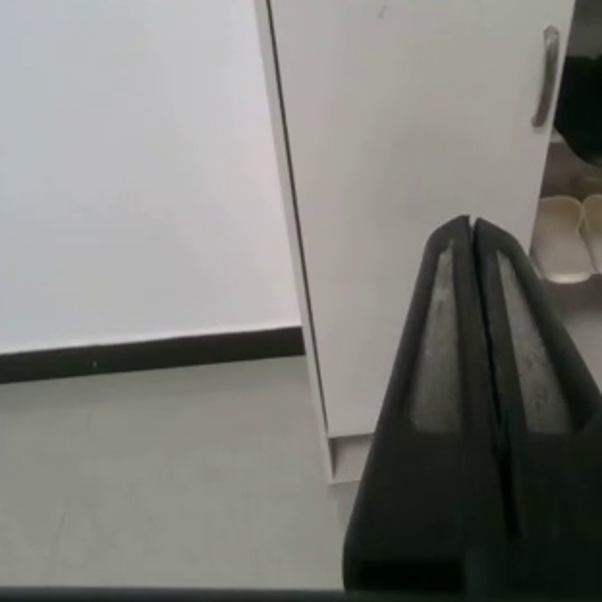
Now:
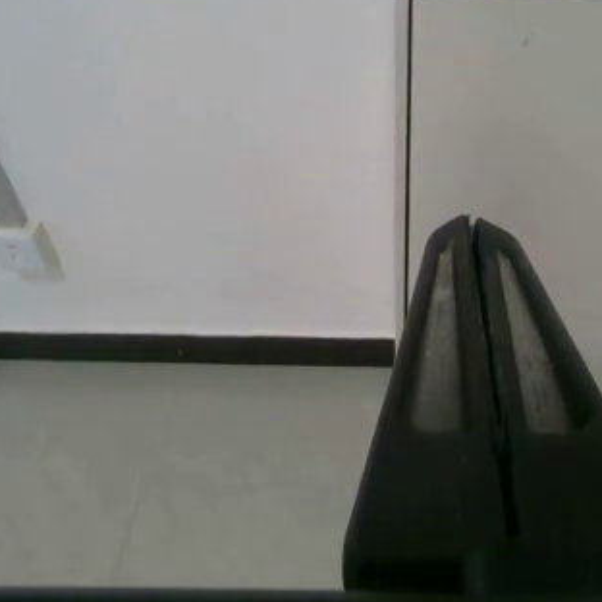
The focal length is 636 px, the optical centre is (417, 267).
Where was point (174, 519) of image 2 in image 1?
[102, 529]
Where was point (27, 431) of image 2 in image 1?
out of view
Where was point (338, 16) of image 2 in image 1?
[213, 8]
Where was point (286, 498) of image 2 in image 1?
[216, 492]
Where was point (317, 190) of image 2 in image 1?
[214, 183]
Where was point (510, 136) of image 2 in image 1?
[379, 106]
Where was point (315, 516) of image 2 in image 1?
[247, 505]
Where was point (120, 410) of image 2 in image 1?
[34, 428]
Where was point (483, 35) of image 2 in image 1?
[339, 12]
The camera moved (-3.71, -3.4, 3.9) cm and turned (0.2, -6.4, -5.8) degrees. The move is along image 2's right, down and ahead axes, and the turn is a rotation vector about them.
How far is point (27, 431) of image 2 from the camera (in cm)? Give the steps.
Match in image 1: out of view, so can't triangulate
Depth: about 114.3 cm
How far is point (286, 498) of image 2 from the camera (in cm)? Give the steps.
Match in image 1: (216, 492)
Lens distortion: small
Without the rotation = (216, 492) rotated by (-0.2, 6.4, 5.8) degrees = (271, 470)
Disparity in y = 470 - 498 = -28 px
Pixels from centre = 470 - 267 = 203 px
Depth = (focal length * move down - pixels from centre * move ahead) / disparity = (636 * (-3.4) - 203 * 3.9) / (-28) = (-2162.4 - 791.7) / (-28) = -2954.1 / (-28) = 105.5 cm
